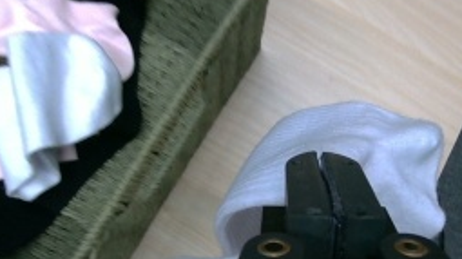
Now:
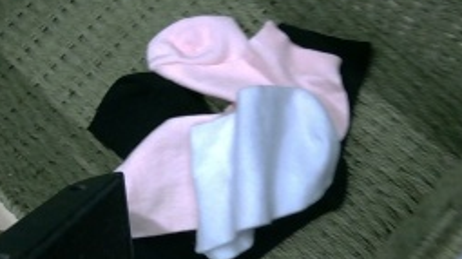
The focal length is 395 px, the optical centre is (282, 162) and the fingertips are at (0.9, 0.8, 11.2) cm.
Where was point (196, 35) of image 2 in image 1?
out of view
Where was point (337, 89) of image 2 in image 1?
[118, 33]
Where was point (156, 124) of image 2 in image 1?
out of view
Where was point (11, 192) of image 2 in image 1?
out of view
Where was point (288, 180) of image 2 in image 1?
[73, 110]
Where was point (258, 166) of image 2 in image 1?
[37, 99]
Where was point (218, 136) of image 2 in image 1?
[1, 85]
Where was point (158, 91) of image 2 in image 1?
out of view
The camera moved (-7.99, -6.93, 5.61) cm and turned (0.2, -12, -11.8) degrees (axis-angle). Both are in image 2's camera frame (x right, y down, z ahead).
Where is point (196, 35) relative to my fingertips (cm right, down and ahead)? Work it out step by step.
Match in image 1: out of view, so can't triangulate
Depth ~ 29.8 cm
Right of the camera = (x - centre x) * depth / focal length = (196 - 282) * 29.8 / 395 = -6.5 cm
Down from the camera = (y - centre y) * depth / focal length = (35 - 162) * 29.8 / 395 = -9.6 cm
From the fingertips = (right, down, depth) - fingertips = (-6.5, -9.6, 29.8) - (0.9, 0.8, 11.2) = (-7.4, -10.4, 18.6) cm
Between the fingers? no
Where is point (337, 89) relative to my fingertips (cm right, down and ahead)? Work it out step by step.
Match in image 1: (118, 33)
Lens distortion: small
Without the rotation = (118, 33) rotated by (-0.2, 12, 11.8) degrees = (235, 21)
Parallax in x = 235 - 337 = -102 px
Pixels from centre = 235 - 282 = -47 px
Depth = (focal length * move right - pixels from centre * move ahead) / parallax = (395 * (-7.99) - (-47) * 5.61) / (-102) = (-3156.05 - (-263.67)) / (-102) = -2892.38 / (-102) = 28.4 cm
Right of the camera = (x - centre x) * depth / focal length = (337 - 282) * 28.4 / 395 = 4.0 cm
Down from the camera = (y - centre y) * depth / focal length = (89 - 162) * 28.4 / 395 = -5.2 cm
From the fingertips = (right, down, depth) - fingertips = (4.0, -5.2, 28.4) - (0.9, 0.8, 11.2) = (3.1, -6.0, 17.2) cm
Between the fingers? no
